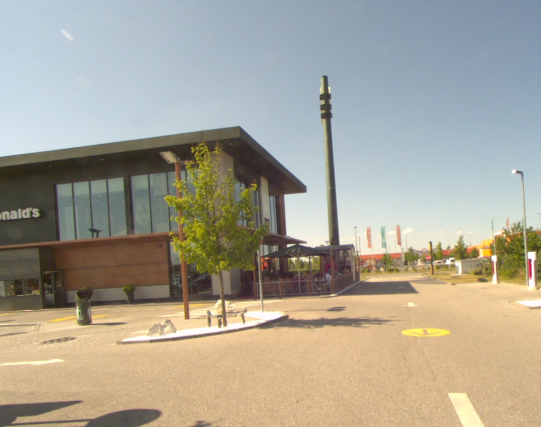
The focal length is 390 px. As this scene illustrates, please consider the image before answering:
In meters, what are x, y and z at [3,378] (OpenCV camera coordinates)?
(-4.73, 3.02, 7.41)

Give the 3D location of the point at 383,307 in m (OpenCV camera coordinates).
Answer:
(4.44, 3.60, 14.29)

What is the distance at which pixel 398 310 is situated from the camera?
1282 centimetres

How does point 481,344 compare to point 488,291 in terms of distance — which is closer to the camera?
point 481,344

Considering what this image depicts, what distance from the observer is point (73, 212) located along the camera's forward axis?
26831mm

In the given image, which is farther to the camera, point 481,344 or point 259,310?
point 259,310

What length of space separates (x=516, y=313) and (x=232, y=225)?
9031mm

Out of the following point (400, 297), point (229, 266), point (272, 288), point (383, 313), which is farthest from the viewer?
point (272, 288)

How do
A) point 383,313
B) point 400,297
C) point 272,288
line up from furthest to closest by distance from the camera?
point 272,288
point 400,297
point 383,313

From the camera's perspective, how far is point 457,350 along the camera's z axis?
6557mm

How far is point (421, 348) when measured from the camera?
6923 mm

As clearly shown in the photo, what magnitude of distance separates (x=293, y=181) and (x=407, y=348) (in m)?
26.1

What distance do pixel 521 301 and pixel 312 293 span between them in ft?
36.9

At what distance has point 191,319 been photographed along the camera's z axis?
1508 centimetres

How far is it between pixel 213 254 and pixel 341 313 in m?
5.07

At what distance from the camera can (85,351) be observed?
10.1 metres

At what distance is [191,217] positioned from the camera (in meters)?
10.7

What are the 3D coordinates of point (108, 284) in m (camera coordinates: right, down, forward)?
(-9.70, 4.53, 25.27)

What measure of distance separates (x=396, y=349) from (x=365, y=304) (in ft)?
30.2

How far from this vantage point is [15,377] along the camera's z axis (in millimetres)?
7455

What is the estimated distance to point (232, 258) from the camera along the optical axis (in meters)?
10.8

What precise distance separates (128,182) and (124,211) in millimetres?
1810

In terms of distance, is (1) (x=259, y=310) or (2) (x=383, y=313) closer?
(2) (x=383, y=313)
